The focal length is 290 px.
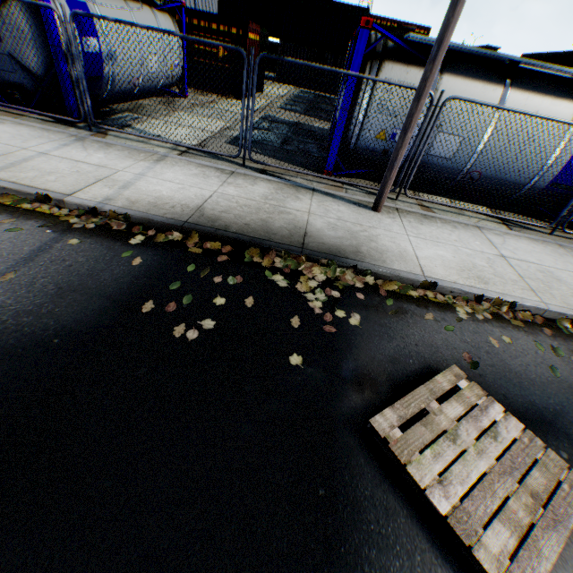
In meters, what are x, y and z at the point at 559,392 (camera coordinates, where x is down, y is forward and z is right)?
(1.23, 3.31, 3.15)

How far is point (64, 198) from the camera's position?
4332 mm

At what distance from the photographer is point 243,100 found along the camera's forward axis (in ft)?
19.8

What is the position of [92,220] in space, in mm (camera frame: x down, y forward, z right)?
(-991, 4316, -2920)

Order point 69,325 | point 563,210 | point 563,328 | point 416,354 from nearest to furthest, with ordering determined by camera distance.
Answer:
point 69,325
point 416,354
point 563,328
point 563,210

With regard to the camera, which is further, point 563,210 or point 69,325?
point 563,210

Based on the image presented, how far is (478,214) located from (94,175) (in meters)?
8.46

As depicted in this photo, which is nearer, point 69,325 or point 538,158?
point 69,325

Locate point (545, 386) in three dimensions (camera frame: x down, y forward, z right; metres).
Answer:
(1.17, 3.35, 3.03)

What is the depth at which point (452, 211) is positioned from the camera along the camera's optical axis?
22.8 ft

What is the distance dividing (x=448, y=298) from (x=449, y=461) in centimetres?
261

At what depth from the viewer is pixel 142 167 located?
18.9ft

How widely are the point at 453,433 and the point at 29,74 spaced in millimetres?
10525

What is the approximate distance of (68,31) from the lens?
5.75 m

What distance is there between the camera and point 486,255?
17.6 feet

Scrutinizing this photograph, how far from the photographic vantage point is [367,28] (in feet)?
18.5

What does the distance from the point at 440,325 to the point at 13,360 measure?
466cm

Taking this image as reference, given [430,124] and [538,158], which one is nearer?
[430,124]

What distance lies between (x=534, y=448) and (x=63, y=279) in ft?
16.7

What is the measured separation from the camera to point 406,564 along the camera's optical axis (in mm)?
1901

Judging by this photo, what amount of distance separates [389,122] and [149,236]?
581 centimetres

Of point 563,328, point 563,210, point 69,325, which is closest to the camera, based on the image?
point 69,325

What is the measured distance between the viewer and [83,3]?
22.5 ft
